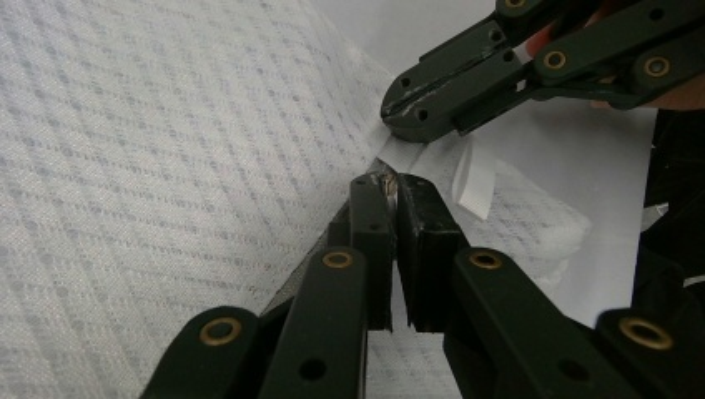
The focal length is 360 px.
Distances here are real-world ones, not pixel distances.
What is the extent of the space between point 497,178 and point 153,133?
10.5 centimetres

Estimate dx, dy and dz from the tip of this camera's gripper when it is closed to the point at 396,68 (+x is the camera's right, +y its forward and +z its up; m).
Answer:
(0.007, 0.023, 0.051)

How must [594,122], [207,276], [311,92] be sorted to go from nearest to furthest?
[207,276] → [311,92] → [594,122]

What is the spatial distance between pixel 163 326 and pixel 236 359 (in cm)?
4.4

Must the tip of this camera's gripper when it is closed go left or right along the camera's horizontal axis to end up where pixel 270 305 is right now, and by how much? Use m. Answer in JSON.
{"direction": "left", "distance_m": 0.031}

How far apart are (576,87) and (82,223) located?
131mm

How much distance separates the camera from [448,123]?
11.0cm

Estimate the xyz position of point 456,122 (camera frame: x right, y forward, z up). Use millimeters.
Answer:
(31, 109, 23)

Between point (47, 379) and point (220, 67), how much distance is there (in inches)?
3.41

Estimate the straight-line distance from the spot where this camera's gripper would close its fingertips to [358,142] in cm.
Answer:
2.3

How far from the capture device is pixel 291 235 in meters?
0.101

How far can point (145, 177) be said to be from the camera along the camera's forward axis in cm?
9.1

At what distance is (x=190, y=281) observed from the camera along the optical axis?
8.8cm

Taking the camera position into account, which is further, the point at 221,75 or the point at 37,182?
the point at 221,75

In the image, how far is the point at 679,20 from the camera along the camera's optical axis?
86mm

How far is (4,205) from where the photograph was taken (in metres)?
0.078

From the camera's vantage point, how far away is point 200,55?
0.106 metres

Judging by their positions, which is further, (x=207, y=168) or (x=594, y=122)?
(x=594, y=122)

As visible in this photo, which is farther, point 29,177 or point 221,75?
point 221,75

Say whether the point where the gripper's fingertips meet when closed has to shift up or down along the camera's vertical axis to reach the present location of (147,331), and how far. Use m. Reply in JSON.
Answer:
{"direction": "down", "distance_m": 0.028}

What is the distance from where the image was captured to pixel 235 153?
0.102 meters

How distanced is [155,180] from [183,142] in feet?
0.042

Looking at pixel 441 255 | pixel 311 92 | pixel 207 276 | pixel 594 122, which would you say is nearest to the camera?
pixel 441 255

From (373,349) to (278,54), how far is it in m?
0.095

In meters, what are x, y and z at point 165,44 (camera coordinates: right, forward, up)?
(-0.054, 0.103, 0.045)

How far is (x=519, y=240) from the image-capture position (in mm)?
116

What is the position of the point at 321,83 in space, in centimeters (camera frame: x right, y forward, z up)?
(-1.0, 11.9, 3.8)
